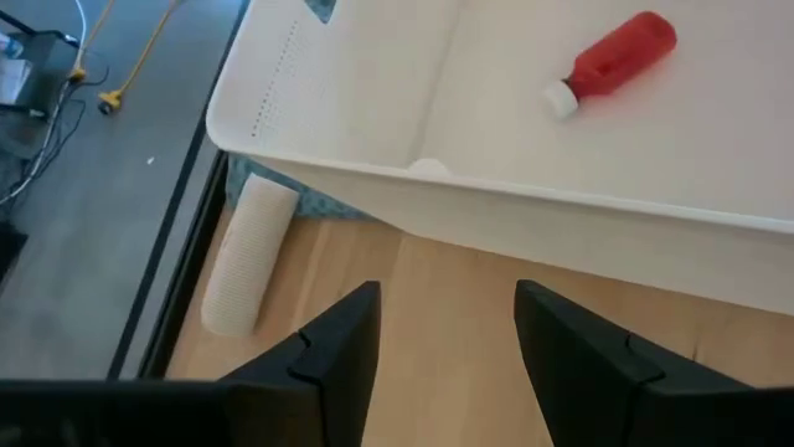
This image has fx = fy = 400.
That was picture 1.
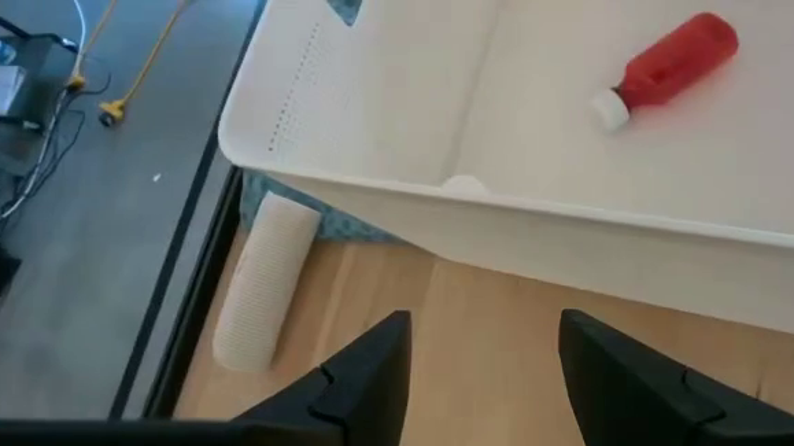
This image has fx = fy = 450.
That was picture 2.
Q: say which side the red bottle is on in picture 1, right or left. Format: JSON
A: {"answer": "right"}
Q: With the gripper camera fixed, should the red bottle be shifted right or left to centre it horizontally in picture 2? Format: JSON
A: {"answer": "left"}
